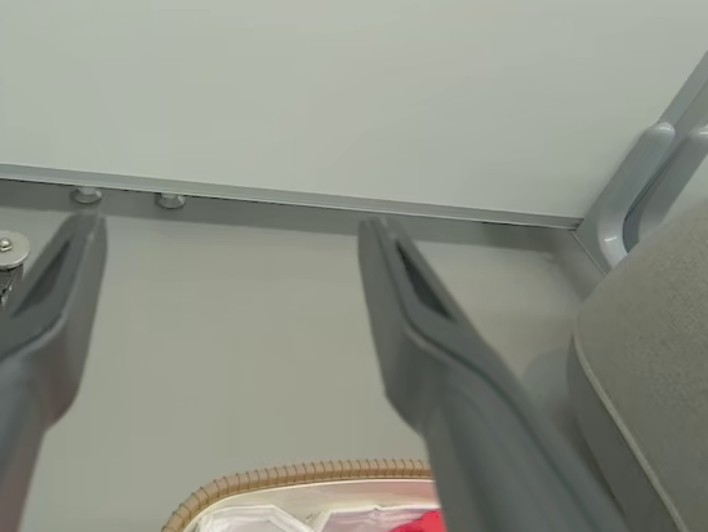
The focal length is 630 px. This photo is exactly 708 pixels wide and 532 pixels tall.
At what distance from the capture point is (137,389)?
0.59 m

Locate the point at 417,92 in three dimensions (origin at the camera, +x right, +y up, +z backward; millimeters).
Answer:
(70, 192, -701)

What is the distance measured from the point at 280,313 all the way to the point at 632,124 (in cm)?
48.2

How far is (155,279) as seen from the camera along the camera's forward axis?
686 millimetres

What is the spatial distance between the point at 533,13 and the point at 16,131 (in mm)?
552

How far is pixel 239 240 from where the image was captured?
778 millimetres

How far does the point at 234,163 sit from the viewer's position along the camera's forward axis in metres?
0.70

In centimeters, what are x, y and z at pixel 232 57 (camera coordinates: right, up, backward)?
(-11.7, 21.0, -60.5)

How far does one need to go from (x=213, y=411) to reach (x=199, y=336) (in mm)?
88

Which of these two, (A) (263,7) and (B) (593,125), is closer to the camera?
(A) (263,7)

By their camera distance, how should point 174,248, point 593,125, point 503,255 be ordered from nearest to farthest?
point 174,248 → point 593,125 → point 503,255

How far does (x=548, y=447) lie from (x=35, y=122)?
0.64 m

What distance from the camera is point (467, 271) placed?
2.912ft

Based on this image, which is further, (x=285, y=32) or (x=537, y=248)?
(x=537, y=248)

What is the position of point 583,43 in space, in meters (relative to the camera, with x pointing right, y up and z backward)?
(0.245, 0.242, -0.717)

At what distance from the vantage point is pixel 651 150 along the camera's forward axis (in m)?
0.84

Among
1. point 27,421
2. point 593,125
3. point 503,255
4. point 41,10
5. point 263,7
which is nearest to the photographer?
point 27,421

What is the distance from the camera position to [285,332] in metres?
0.70

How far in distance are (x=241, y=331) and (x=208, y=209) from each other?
0.20 meters

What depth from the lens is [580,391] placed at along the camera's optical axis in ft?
2.20

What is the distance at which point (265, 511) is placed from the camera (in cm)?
42.1

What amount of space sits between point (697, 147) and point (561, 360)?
0.32m

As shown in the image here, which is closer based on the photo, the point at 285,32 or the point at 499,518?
the point at 499,518
